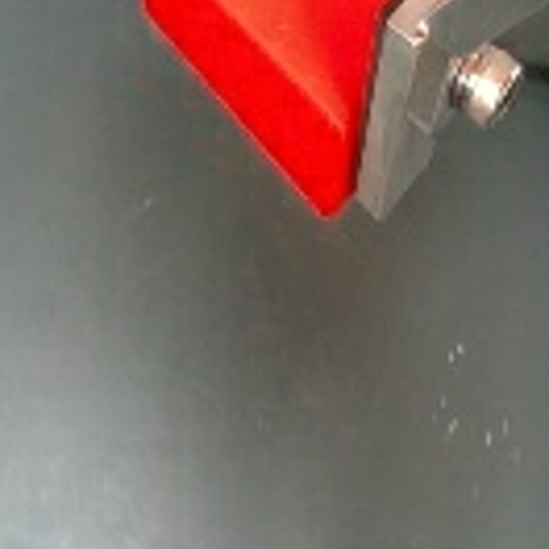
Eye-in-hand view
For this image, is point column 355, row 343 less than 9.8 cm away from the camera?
no
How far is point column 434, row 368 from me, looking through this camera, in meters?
0.242 m
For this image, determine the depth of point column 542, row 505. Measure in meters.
0.230 m
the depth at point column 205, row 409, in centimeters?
22.5 cm
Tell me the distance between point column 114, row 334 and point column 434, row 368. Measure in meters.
0.115 m
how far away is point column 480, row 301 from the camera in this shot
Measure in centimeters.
25.5 cm
